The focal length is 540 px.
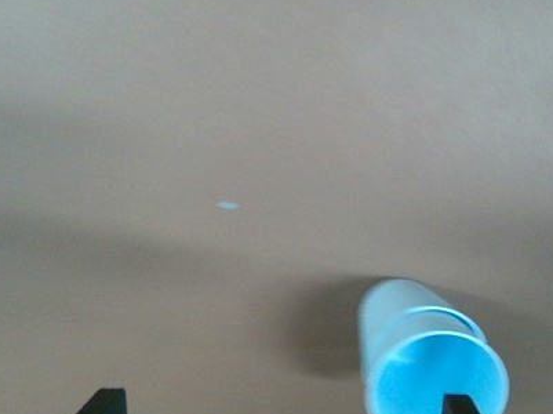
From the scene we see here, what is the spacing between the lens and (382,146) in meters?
0.37

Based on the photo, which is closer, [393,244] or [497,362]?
[497,362]

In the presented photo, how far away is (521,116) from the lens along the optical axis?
1.200 ft

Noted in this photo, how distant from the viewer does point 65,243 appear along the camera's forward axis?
0.39m

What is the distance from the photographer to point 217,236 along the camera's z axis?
15.17 inches

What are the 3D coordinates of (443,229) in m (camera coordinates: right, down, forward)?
(0.122, 0.017, 0.383)

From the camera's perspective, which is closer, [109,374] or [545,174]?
[545,174]

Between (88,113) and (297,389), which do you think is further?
(297,389)

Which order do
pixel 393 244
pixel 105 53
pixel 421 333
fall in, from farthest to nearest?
pixel 393 244 → pixel 105 53 → pixel 421 333

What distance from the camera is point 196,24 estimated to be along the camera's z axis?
14.04 inches

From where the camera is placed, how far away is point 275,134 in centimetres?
37.0

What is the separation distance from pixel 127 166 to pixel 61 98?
6.1 centimetres

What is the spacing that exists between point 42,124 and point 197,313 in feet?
0.55

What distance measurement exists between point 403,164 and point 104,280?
22.9cm

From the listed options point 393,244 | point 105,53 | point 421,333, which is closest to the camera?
point 421,333

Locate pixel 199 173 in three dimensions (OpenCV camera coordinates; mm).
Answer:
(-53, -23, 376)

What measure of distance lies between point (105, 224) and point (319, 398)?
0.21 meters

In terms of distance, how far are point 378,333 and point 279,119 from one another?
0.16 meters

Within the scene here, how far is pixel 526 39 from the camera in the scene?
0.35 meters

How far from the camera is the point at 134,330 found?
40.0 cm

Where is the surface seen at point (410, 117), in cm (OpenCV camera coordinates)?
(9.3, -6.2, 36.7)

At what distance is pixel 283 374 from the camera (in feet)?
1.33

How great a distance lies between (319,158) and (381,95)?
60mm
